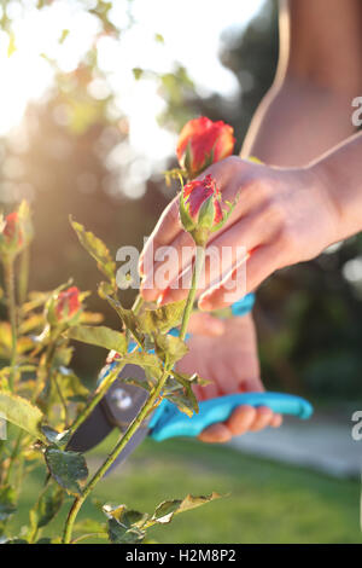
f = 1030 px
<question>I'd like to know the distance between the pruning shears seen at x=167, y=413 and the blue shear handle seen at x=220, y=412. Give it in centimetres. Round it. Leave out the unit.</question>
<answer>7</answer>
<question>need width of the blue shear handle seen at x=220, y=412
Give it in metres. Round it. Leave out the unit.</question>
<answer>0.02</answer>
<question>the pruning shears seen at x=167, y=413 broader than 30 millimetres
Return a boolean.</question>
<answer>True</answer>
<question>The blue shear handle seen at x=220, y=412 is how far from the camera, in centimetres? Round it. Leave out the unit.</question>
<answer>94</answer>
